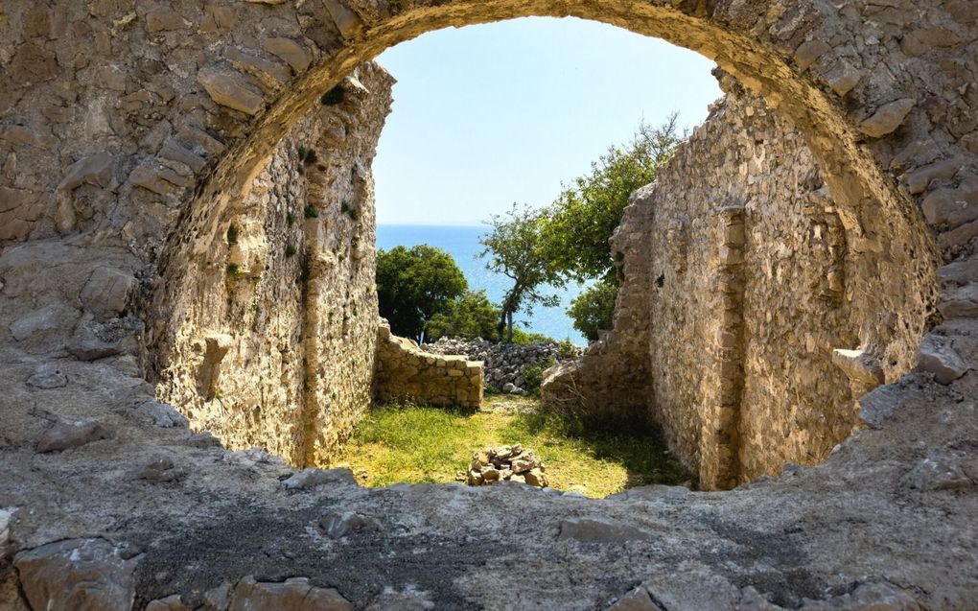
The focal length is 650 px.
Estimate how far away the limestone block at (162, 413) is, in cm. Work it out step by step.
Endpoints: (138, 405), (188, 426)
Actual span ≈ 19.0 cm
Span in the image = √((188 − 138)² + (426 − 405)²) = 54 px
Depth = focal length × actual span / span in the image = 650 × 19.0 / 54 = 228.7 cm
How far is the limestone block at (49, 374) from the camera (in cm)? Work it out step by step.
Endpoints: (27, 380), (67, 380)
Actual span ≈ 14.6 cm
Span in the image = 67 − 27 = 40 px
Depth = focal length × actual span / span in the image = 650 × 14.6 / 40 = 237.2 cm
